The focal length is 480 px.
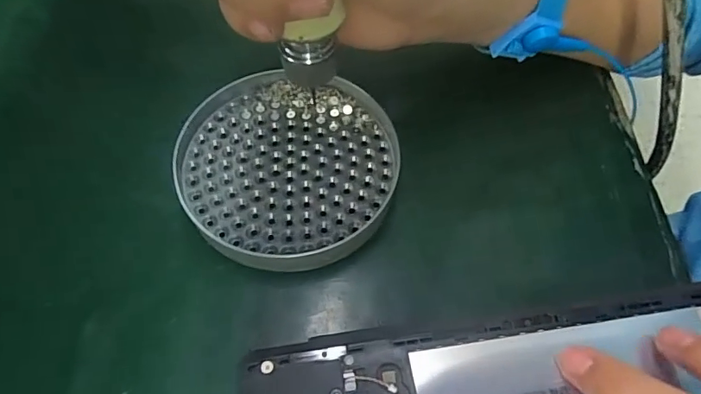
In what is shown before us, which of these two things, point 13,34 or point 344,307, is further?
point 13,34

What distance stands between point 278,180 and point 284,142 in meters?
0.03

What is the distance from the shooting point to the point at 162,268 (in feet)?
0.79

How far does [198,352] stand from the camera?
22.1 centimetres

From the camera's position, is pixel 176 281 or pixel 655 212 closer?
pixel 176 281

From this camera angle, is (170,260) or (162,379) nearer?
(162,379)

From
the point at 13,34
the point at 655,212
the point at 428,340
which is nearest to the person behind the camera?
the point at 428,340

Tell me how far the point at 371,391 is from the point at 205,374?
0.256 feet

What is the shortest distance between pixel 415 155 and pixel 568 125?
0.10m

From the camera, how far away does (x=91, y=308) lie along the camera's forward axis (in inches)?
9.01

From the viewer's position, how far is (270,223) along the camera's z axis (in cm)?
24.3

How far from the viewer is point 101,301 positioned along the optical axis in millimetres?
230

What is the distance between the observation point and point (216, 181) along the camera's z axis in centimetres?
25.2

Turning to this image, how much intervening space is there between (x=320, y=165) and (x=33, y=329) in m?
0.16

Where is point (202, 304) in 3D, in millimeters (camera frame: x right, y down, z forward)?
(-71, 52, 233)

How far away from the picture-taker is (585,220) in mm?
259

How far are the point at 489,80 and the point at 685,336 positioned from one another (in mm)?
177

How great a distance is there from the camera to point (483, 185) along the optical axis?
27.1 cm

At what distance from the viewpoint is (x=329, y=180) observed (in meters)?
0.26

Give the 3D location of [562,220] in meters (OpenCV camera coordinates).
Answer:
(0.114, 0.013, 0.260)

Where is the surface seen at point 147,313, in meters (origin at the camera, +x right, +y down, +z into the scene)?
(-0.097, 0.055, 0.229)

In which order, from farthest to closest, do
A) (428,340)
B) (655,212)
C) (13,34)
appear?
1. (13,34)
2. (655,212)
3. (428,340)
